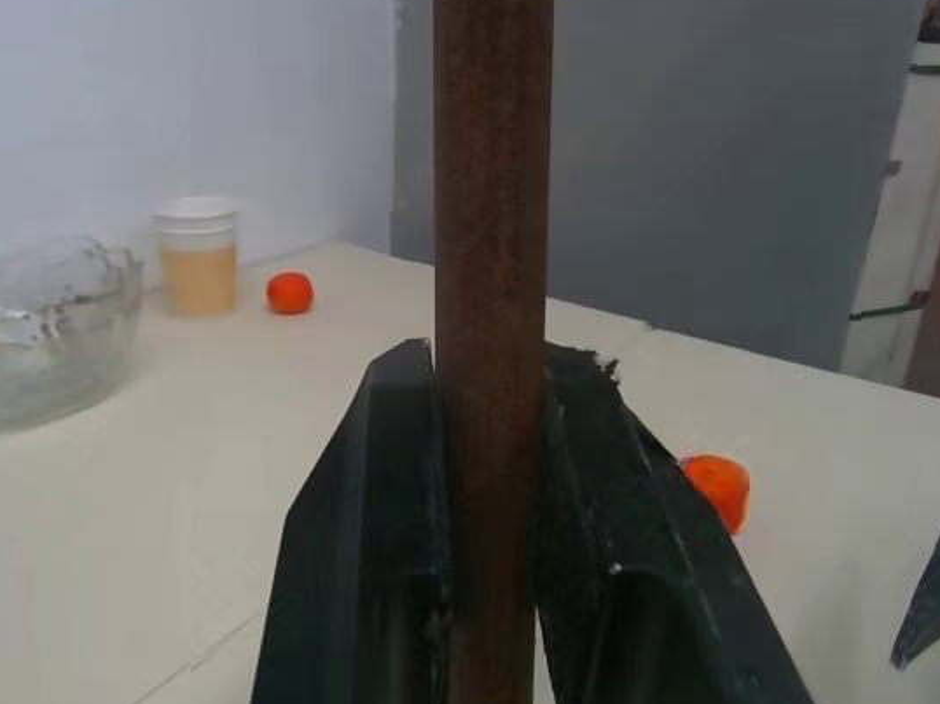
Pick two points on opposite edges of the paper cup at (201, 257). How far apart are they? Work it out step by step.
True span ≈ 6.3 cm
Opposite edges: (161, 257), (236, 257)
Apparent span = 236 − 161 = 75 px
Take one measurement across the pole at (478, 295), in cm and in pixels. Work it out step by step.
True span ≈ 1.1 cm
Opposite edges: (435, 295), (544, 295)
Apparent span = 544 − 435 = 109 px
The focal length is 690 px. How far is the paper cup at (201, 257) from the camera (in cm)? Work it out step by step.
Depth = focal length × true span / apparent span = 690 × 6.3 / 75 = 58.0 cm
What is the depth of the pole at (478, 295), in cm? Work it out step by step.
Depth = focal length × true span / apparent span = 690 × 1.1 / 109 = 7.0 cm
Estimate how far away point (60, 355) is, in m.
0.421
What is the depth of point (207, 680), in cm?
25.1
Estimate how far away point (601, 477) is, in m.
0.065
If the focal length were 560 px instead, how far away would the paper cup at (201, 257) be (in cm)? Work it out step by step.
Depth = focal length × true span / apparent span = 560 × 6.3 / 75 = 47.0 cm
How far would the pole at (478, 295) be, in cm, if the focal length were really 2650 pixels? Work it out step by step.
Depth = focal length × true span / apparent span = 2650 × 1.1 / 109 = 26.7 cm
